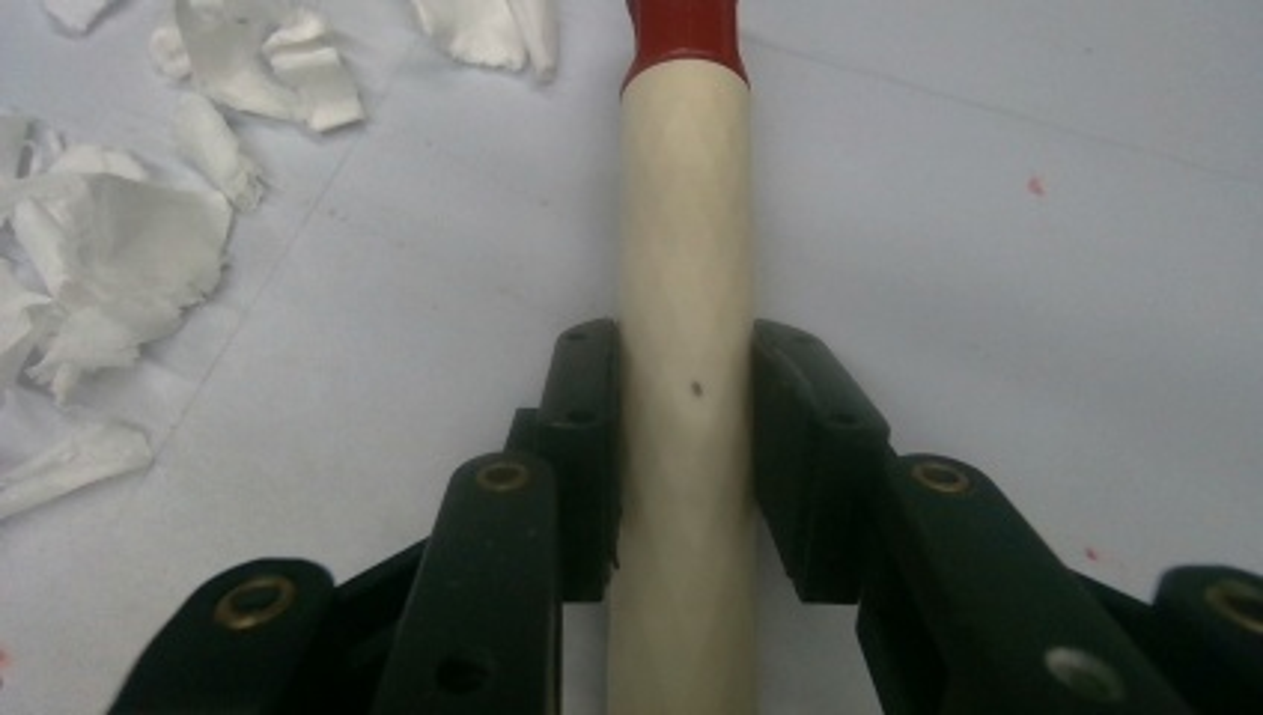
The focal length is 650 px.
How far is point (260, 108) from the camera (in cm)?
13.6
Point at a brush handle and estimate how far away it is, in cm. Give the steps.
Pixel: (680, 299)
Opposite edges: (624, 357), (749, 357)
Span in pixels = 749 - 624 = 125 px
Physical span ≈ 1.7 cm
Depth = focal length · physical span / span in pixels = 650 · 1.7 / 125 = 8.8 cm
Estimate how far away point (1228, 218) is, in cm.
12.9
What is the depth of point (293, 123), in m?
0.135
